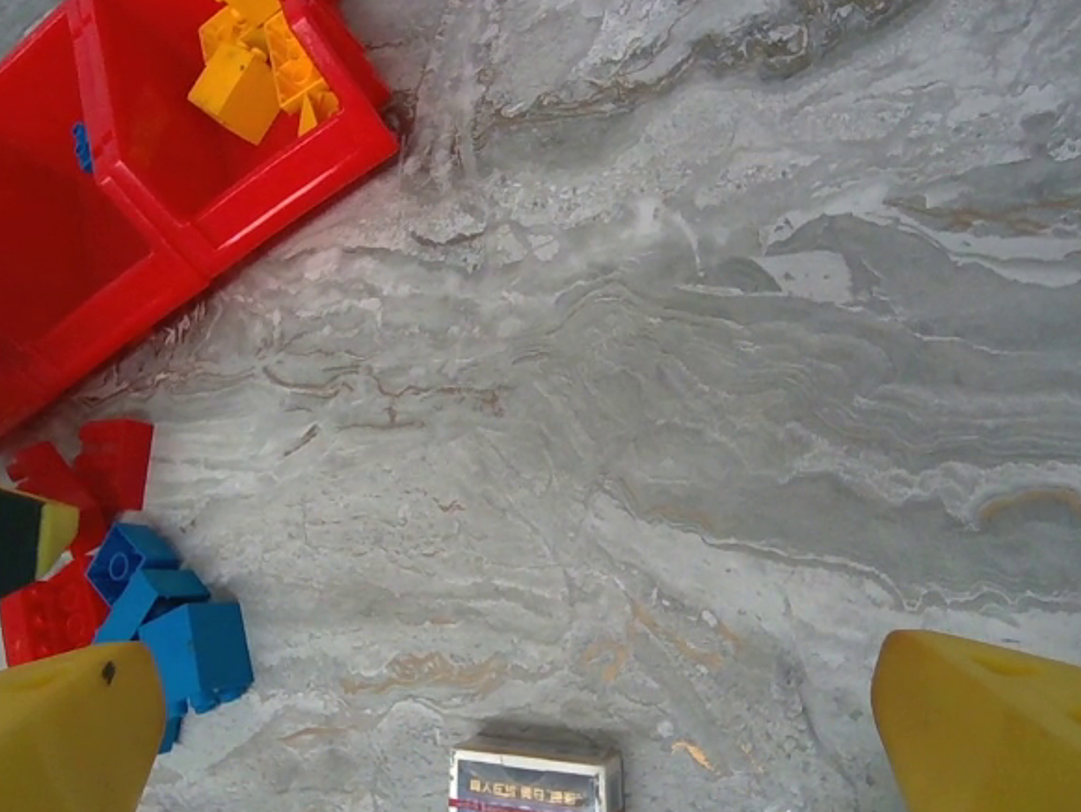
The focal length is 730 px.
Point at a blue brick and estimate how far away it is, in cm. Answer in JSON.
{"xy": [129, 550], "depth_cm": 35.8}
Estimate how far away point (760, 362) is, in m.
0.267
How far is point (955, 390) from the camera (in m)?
0.237
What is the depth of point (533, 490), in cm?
29.4
